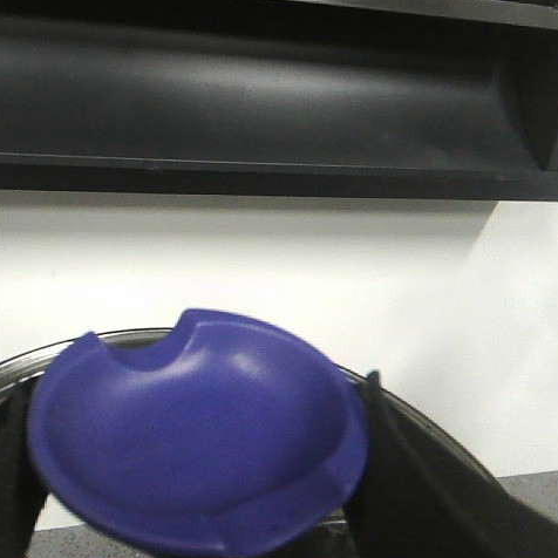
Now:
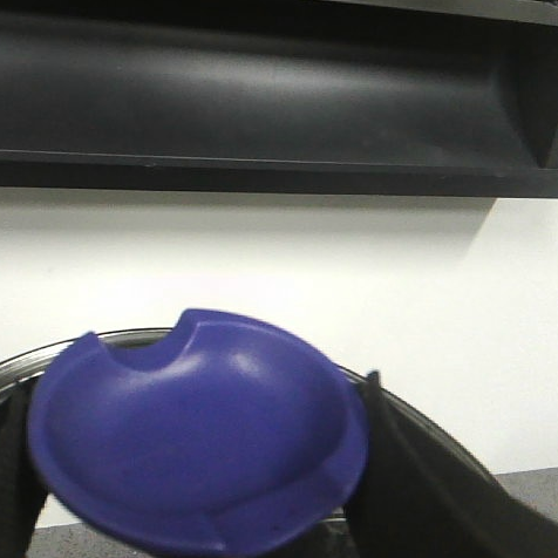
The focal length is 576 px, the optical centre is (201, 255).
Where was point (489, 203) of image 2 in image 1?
[490, 206]
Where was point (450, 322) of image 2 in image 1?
[451, 325]
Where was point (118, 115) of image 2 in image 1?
[120, 118]
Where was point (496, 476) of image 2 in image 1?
[497, 478]
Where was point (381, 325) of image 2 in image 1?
[382, 327]
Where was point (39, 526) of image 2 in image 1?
[40, 528]
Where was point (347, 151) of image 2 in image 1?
[349, 154]
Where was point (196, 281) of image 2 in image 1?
[197, 283]
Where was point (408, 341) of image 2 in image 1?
[409, 343]
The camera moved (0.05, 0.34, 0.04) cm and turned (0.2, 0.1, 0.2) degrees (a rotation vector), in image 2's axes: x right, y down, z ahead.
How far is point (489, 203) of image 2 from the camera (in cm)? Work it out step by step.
Match in image 1: (490, 206)
Lens distortion: small
With the camera's turn undone = (490, 206) rotated by (-0.2, -0.1, -0.2) degrees = (488, 207)
Parallax in y = 207 − 203 = 4 px, too small to triangulate
Estimated depth ≈ 49.0 cm
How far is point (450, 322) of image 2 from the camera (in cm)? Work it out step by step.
Match in image 1: (451, 325)
Lens distortion: small
With the camera's turn undone = (451, 325) rotated by (-0.2, -0.1, -0.2) degrees = (450, 326)
Parallax in y = 326 − 322 = 4 px, too small to triangulate
Estimated depth ≈ 51.5 cm
